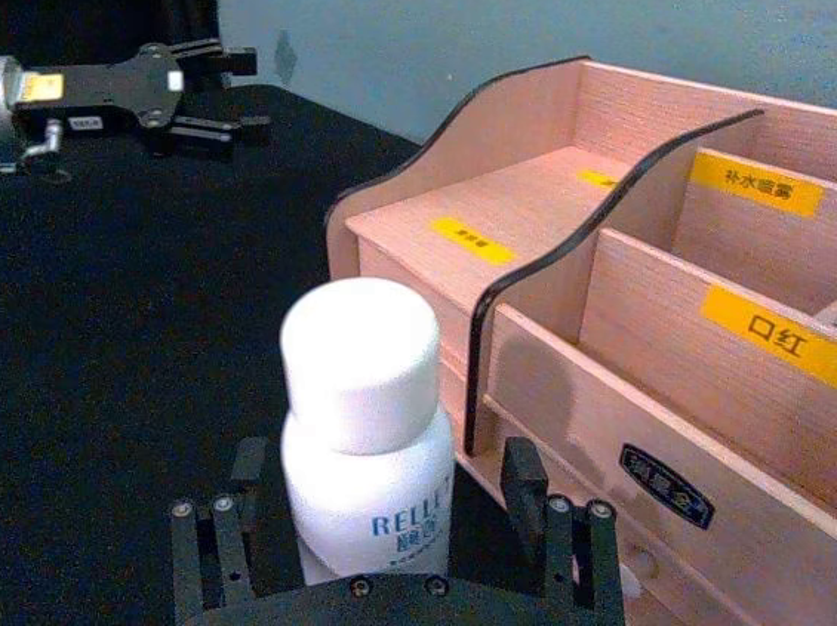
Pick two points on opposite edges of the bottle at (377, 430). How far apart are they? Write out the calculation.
Actual size: about 4.4 cm
Edge pixels: (282, 433), (451, 428)
Size in pixels = sqrt((451 - 282)^2 + (433 - 428)^2) = 169 px
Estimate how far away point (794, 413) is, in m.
0.192
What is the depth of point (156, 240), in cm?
47.4
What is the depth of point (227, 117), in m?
0.748
